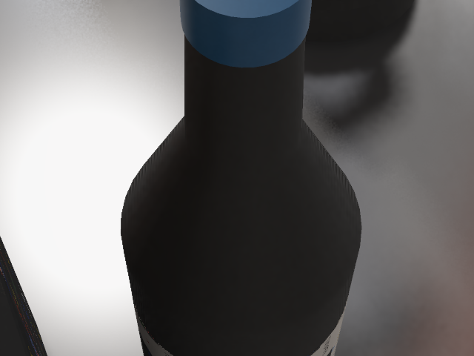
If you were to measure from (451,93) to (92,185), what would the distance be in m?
0.21

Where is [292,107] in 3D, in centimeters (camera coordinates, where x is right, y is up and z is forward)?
(1.4, 1.8, 24.9)

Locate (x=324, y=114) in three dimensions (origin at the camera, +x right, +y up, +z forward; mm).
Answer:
(49, 36, 565)

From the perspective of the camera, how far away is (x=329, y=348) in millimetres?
351

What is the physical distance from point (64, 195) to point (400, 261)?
180 mm

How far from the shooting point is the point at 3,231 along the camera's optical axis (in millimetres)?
525

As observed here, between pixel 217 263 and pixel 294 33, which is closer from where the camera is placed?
pixel 294 33

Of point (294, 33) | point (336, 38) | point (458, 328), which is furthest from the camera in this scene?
point (336, 38)

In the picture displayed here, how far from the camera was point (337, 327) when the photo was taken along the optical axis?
34.3 centimetres

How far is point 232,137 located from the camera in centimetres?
25.0

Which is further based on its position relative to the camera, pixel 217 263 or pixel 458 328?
pixel 458 328

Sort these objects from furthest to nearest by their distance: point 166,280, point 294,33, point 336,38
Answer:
point 336,38
point 166,280
point 294,33

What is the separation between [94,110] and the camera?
56.6cm

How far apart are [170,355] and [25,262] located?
20.3 centimetres

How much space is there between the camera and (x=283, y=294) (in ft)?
0.96

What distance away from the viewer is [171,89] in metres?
0.57

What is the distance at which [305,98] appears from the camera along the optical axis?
571 millimetres

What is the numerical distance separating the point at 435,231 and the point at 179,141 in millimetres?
281

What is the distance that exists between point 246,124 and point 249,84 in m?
0.01

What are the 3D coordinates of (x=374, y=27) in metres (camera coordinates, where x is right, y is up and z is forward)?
(0.080, 0.088, 0.587)

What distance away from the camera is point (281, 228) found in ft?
0.91

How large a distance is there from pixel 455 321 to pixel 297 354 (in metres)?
0.20
